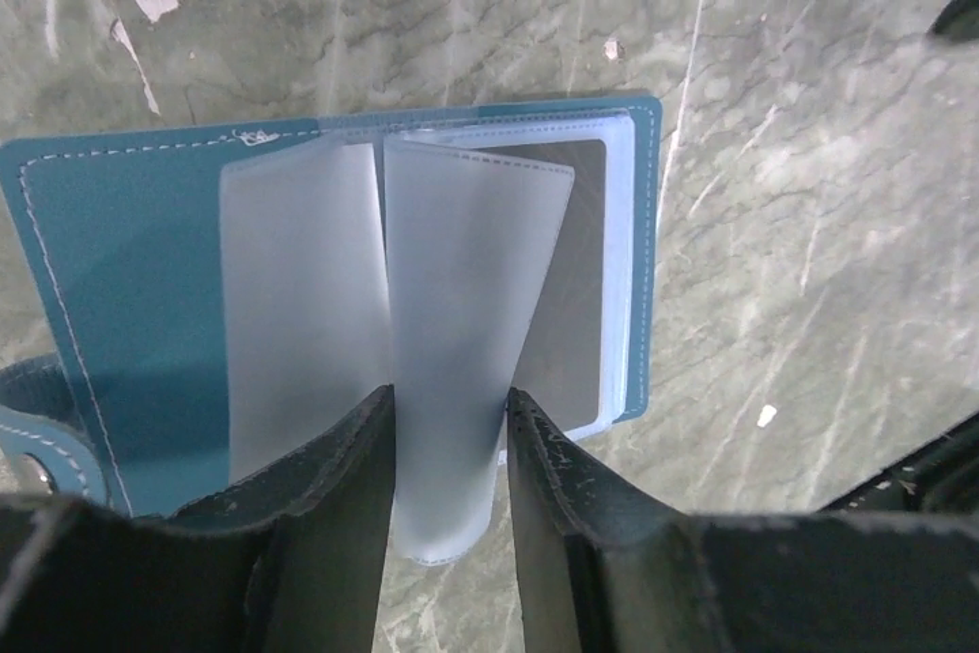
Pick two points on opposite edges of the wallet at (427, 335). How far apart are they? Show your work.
True span ≈ 16.3 cm
Edge pixels: (37, 358), (650, 322)
Span in the image = √((650 - 37)² + (358 - 322)²) = 614 px
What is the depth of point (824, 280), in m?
0.229
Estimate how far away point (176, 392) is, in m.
0.131
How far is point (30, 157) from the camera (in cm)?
10.9
